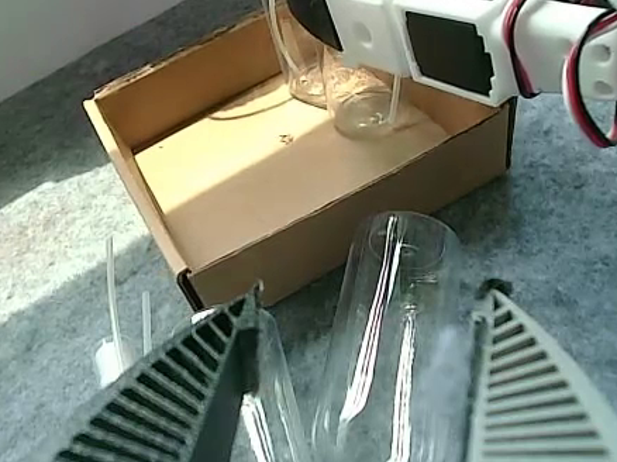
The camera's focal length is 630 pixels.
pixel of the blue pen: Can't see any blue pen.
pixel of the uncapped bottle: (389, 357)
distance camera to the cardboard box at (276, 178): 31 cm.
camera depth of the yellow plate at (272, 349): Yellow plate not visible.
